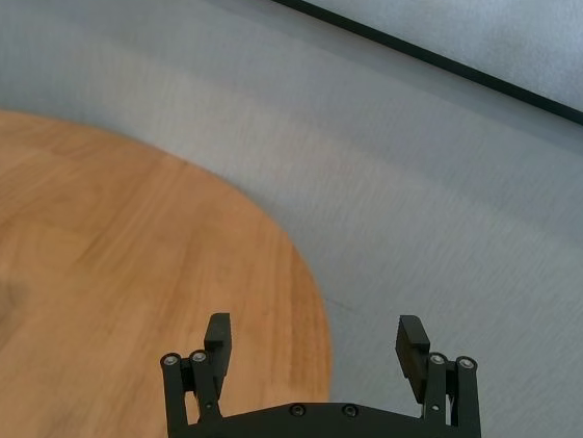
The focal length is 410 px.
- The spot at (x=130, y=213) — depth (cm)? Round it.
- ~44 cm
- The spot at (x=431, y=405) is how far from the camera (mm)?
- ~121 mm
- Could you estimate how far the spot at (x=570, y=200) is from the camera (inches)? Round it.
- ~19 in
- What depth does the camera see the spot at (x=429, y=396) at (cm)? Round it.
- ~12 cm
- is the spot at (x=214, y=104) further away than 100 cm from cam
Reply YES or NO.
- NO
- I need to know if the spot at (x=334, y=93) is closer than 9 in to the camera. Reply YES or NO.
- NO
